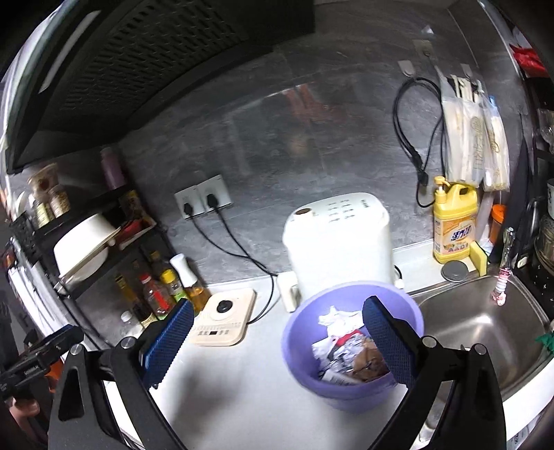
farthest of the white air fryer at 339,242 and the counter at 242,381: the counter
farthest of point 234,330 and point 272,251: point 272,251
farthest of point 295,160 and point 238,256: point 238,256
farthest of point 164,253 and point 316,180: point 164,253
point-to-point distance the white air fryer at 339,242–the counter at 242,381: 14.2 in
